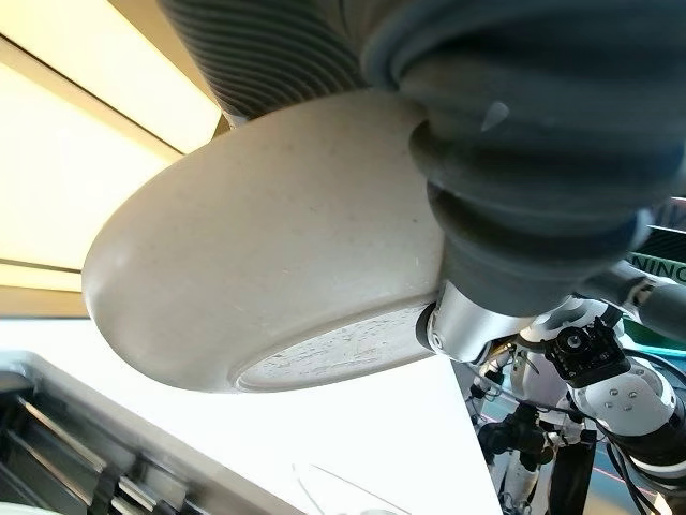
Query: Camera distance of pixel 666,431?
Options: 16.5 centimeters | 26.5 centimeters
Result: 26.5 centimeters
Query: What's the range from the camera to pixel 387,187?
Options: 1.1 centimeters | 2.1 centimeters | 7.7 centimeters | 4.0 centimeters
Result: 7.7 centimeters
Query: Ranking pixel 197,311 and pixel 631,410 by distance from the camera, which comes out farther?
Options: pixel 197,311 | pixel 631,410
Result: pixel 631,410
Query: Taking 2.3 centimeters as the threshold, is pixel 366,29 beyond it from the camera?
Options: Yes | No
Result: Yes
Query: the depth at pixel 359,355?
Options: 63.6 centimeters | 32.6 centimeters | 124.1 centimeters | 16.7 centimeters
Result: 16.7 centimeters
Query: From this vantage point, how far off is pixel 105,325?
Options: 15.8 centimeters | 10.1 centimeters
Result: 10.1 centimeters
Query: Tell me the distance between pixel 631,410 and pixel 105,325.
Options: 112.2 centimeters | 20.2 centimeters | 35.8 centimeters | 63.4 centimeters
Result: 35.8 centimeters
